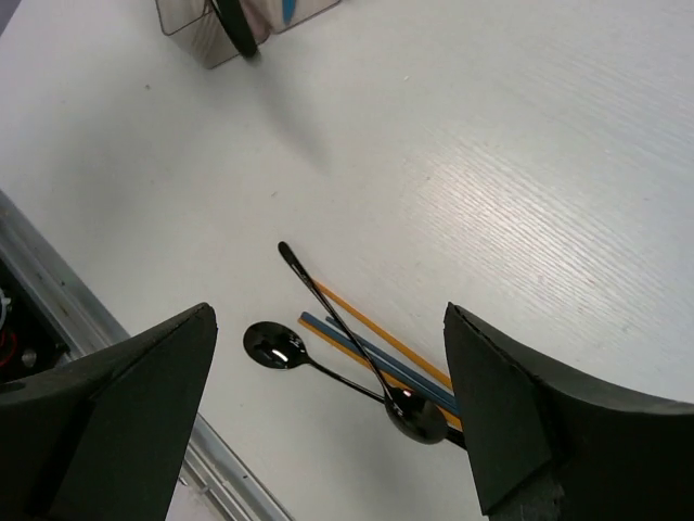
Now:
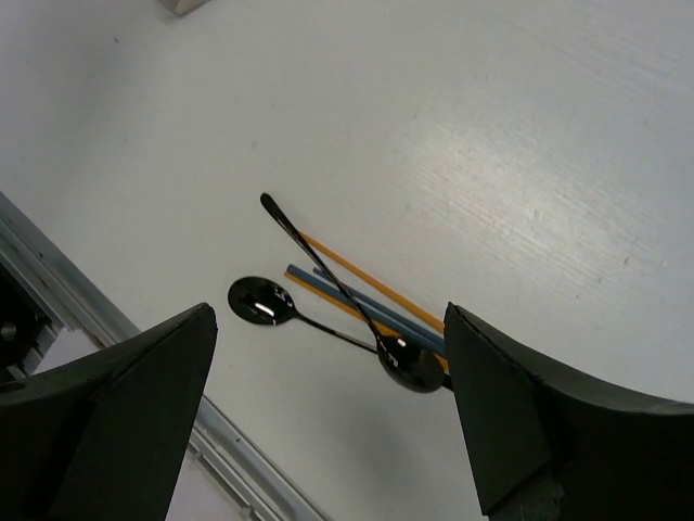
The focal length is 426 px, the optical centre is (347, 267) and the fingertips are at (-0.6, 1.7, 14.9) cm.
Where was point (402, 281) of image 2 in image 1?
[411, 335]
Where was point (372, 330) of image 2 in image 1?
[380, 380]
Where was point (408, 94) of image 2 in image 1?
[422, 157]
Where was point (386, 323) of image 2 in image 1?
[394, 375]
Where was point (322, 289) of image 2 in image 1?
[334, 337]
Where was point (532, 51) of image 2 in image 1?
[541, 124]
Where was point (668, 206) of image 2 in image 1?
[667, 280]
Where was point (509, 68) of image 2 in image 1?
[518, 139]
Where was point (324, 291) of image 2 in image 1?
[336, 339]
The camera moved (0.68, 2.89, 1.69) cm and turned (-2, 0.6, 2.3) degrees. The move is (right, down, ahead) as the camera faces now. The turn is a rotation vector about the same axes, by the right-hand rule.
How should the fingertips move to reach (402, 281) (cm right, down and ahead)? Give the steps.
Same point in image 1: (411, 335)
Lens distortion: small
Corrected for the turn = (411, 335) rotated by (2, -0.6, -2.3) degrees = (409, 317)
Shift in y = 317 - 281 = 36 px
Pixels from centre = 317 - 267 = 50 px
Depth = (focal length · move down - pixels from centre · move ahead) / shift = (426 · 2.89 - 50 · 1.69) / 36 = (1231.14 - 84.5) / 36 = 1146.64 / 36 = 31.9 cm
Right of the camera = (x - centre x) · depth / focal length = (402 - 347) · 31.9 / 426 = 4.1 cm
Down from the camera = (y - centre y) · depth / focal length = (281 - 267) · 31.9 / 426 = 1.0 cm
From the fingertips = (right, down, depth) - fingertips = (4.1, 1.0, 31.9) - (-0.6, 1.7, 14.9) = (4.7, -0.7, 17.0) cm
Would closing now pinch that exact spot? no
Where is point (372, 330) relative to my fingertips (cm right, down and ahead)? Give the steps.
Same point in image 1: (380, 380)
Lens distortion: small
Corrected for the turn = (380, 380) rotated by (2, -0.6, -2.3) degrees = (379, 363)
Shift in y = 363 - 330 = 33 px
Pixels from centre = 363 - 267 = 96 px
Depth = (focal length · move down - pixels from centre · move ahead) / shift = (426 · 2.89 - 96 · 1.69) / 33 = (1231.14 - 162.24) / 33 = 1068.9 / 33 = 32.4 cm
Right of the camera = (x - centre x) · depth / focal length = (372 - 347) · 32.4 / 426 = 1.9 cm
Down from the camera = (y - centre y) · depth / focal length = (330 - 267) · 32.4 / 426 = 4.8 cm
From the fingertips = (right, down, depth) - fingertips = (1.9, 4.8, 32.4) - (-0.6, 1.7, 14.9) = (2.5, 3.1, 17.5) cm
Would closing now pinch that exact spot? no
